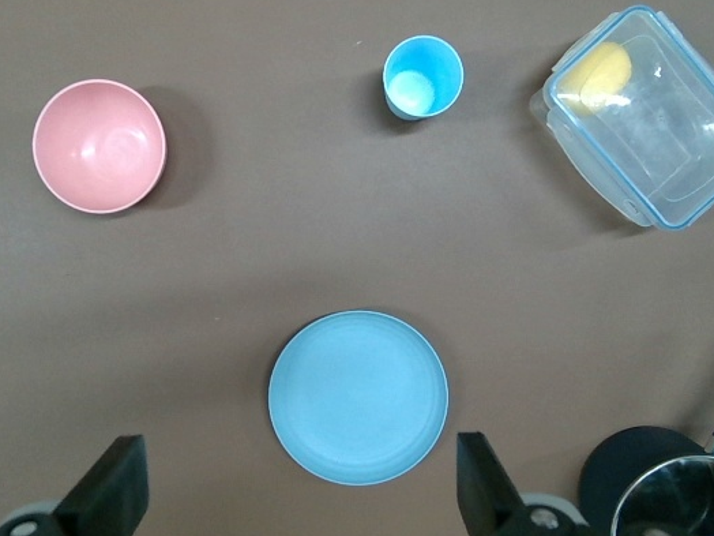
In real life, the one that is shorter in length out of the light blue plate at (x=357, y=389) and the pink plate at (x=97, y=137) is the pink plate.
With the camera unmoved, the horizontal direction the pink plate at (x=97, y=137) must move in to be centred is right.
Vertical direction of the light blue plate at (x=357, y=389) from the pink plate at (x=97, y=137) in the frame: down
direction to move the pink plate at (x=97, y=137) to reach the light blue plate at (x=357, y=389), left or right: right
